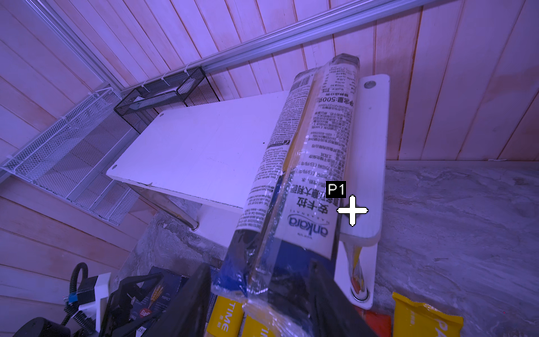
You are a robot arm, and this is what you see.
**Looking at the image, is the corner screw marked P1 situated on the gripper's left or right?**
right

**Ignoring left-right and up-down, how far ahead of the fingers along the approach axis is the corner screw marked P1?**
~5.4 centimetres

